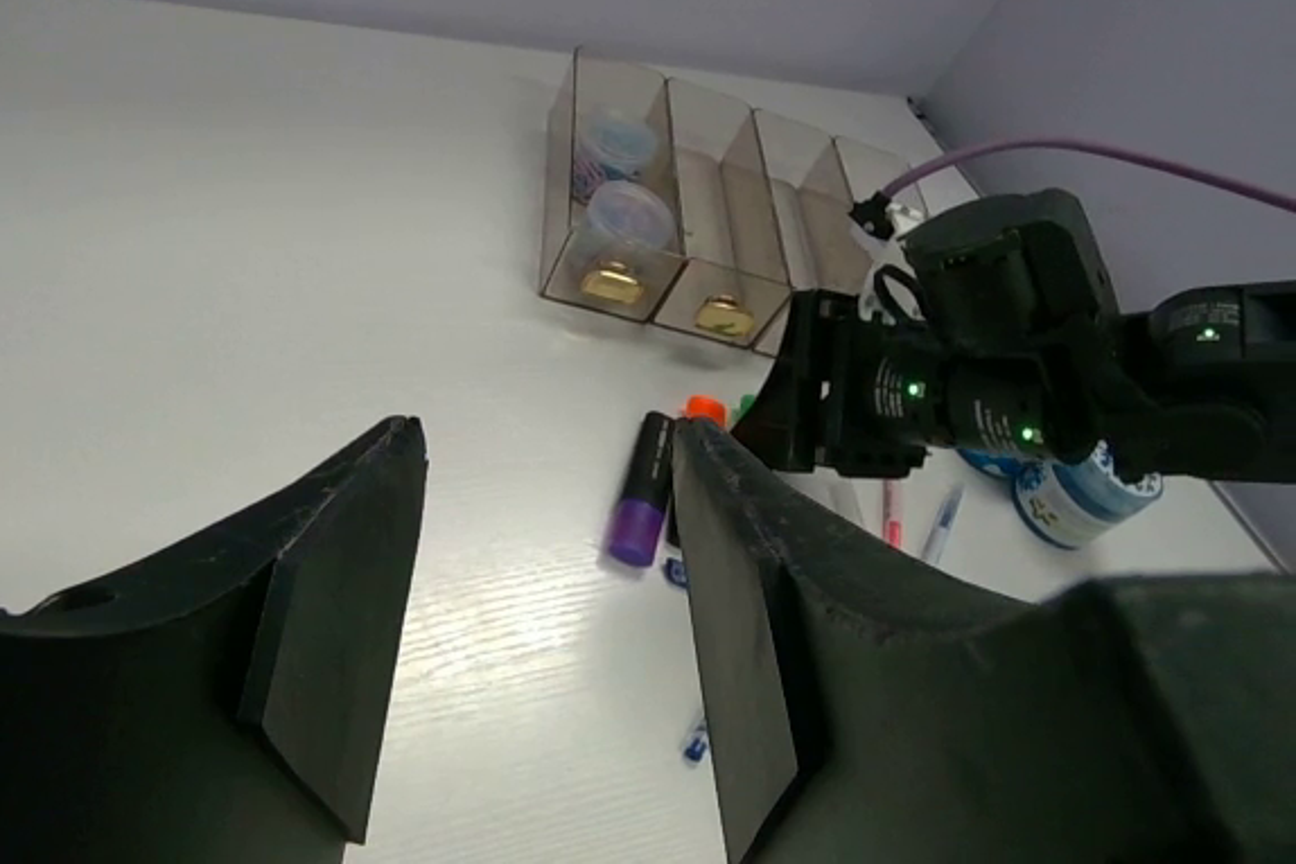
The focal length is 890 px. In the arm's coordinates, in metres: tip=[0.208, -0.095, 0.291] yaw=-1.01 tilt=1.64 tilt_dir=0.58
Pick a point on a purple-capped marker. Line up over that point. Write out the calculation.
Purple-capped marker: at (646, 492)
Spot straight below the gripper: (322, 840)
Gap right in the picture ≈ 0.142 m
Gap up in the picture ≈ 0.180 m
Picture right, in the arm's axes = (cos(yaw), sin(yaw)) = (cos(-1.01), sin(-1.01)) = (0.532, -0.847)
Picture up, in the arm's axes = (-sin(yaw), cos(yaw)) = (0.847, 0.532)
Move = gap right * picture right + gap up * picture up = 0.142 * (0.532, -0.847) + 0.180 * (0.847, 0.532) = (0.228, -0.025) m
Goal = tip + move = (0.208, -0.095) + (0.228, -0.025) = (0.436, -0.120) m
Distance to move = sqrt(0.228^2 + (-0.025)^2) = 0.229 m
Already lined up (within 0.02 m)? 0.229 >= 0.02, so no
